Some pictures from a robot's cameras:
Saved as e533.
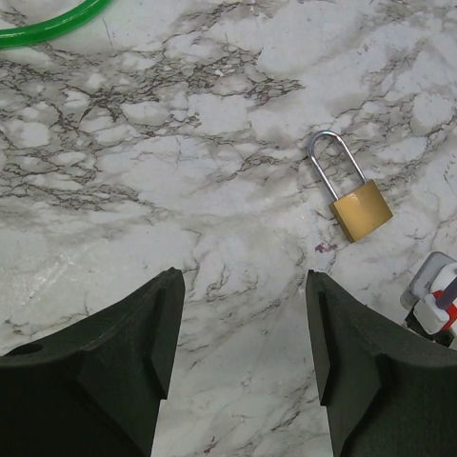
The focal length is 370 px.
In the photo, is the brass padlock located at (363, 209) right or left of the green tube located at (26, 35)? Right.
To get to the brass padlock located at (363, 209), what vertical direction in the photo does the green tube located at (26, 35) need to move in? Down.
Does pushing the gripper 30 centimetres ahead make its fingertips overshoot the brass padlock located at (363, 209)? Yes.
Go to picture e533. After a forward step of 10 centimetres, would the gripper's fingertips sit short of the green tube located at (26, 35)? Yes.
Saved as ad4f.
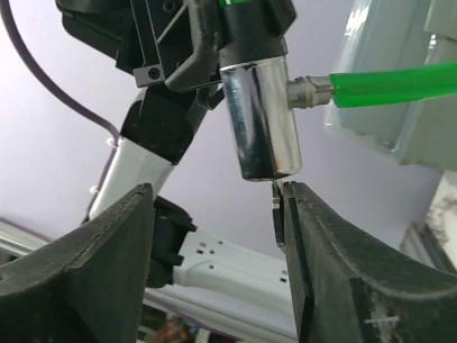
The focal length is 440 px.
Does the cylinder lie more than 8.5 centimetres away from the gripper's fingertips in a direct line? No.
